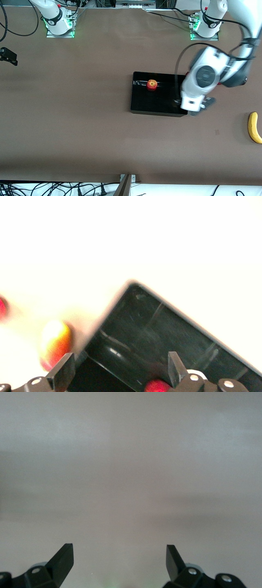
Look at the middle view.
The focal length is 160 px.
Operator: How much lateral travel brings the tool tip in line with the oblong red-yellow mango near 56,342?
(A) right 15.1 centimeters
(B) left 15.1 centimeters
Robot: B
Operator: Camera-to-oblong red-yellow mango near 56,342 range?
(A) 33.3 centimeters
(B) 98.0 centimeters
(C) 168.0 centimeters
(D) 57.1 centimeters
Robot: A
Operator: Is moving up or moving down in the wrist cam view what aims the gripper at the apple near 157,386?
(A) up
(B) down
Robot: B
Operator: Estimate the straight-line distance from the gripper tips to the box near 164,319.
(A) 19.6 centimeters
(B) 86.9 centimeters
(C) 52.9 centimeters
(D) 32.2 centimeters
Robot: A
